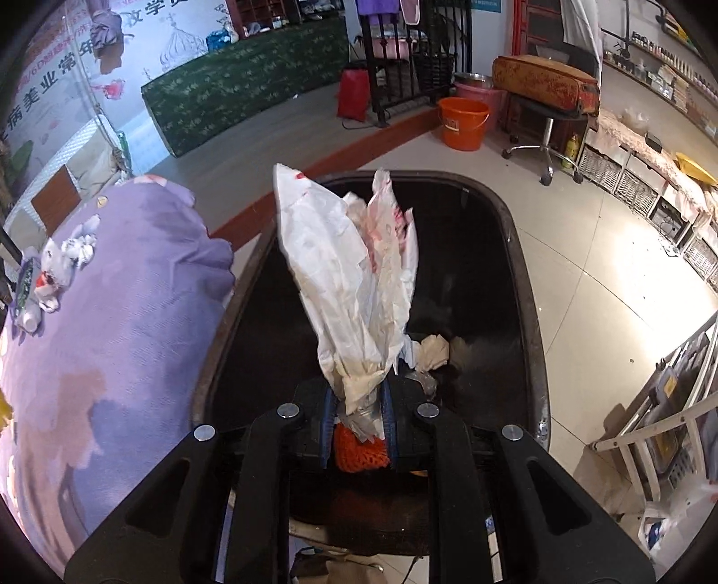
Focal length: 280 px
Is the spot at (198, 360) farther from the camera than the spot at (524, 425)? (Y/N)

Y

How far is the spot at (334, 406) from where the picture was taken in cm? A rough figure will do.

9

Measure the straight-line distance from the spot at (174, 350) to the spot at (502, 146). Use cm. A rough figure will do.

183

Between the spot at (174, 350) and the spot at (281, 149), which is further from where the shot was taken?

spot at (281, 149)

